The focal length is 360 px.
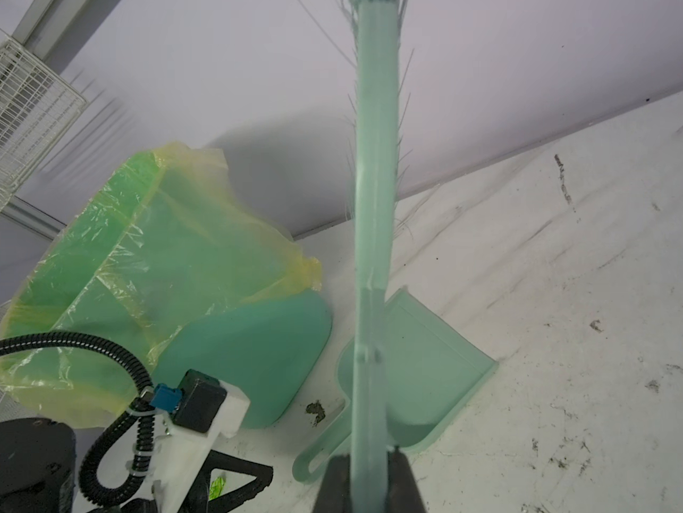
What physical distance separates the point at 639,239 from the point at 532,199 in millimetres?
111

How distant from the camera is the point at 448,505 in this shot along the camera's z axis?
0.951 feet

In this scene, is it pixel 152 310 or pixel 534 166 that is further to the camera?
pixel 534 166

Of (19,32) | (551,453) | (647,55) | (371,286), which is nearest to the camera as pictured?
(371,286)

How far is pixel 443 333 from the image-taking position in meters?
0.372

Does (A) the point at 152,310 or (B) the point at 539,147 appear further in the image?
(B) the point at 539,147

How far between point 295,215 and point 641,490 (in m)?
0.531

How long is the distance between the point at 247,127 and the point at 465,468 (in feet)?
1.499

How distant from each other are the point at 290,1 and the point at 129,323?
1.064 ft

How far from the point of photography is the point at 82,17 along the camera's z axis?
41.6 centimetres

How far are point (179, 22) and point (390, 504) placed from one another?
0.480 meters

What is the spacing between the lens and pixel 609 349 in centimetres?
27.6

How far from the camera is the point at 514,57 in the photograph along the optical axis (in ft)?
1.247

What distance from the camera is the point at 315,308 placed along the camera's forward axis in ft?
1.448

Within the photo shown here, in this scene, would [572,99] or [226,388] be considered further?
[572,99]

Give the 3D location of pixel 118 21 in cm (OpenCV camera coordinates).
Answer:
(-24.4, -24.1, 41.9)

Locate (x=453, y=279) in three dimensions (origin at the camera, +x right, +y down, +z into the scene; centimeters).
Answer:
(12.7, 2.5, 39.8)

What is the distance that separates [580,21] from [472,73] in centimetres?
10.7

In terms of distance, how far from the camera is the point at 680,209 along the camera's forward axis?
295 mm

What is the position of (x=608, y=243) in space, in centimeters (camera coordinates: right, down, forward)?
(24.8, -1.0, 31.7)

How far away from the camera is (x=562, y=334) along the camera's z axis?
30.3cm

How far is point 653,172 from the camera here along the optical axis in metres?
0.324

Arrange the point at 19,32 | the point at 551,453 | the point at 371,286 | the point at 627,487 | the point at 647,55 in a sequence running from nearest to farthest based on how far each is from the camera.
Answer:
the point at 371,286
the point at 627,487
the point at 551,453
the point at 647,55
the point at 19,32
